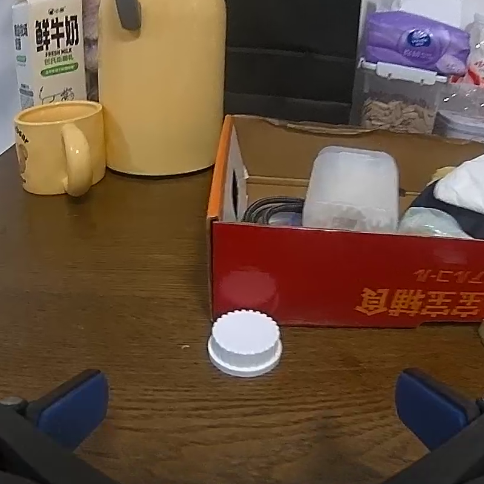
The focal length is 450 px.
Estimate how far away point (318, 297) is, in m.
0.26
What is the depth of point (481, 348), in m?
0.26
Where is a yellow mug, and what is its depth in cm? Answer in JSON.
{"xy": [60, 149], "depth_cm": 39.2}
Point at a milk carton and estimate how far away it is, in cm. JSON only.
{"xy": [50, 44], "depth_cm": 45.7}
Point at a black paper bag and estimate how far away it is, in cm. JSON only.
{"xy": [291, 8], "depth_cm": 50.4}
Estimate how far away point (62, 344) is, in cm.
25.0
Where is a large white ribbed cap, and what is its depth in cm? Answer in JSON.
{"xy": [245, 343], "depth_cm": 23.9}
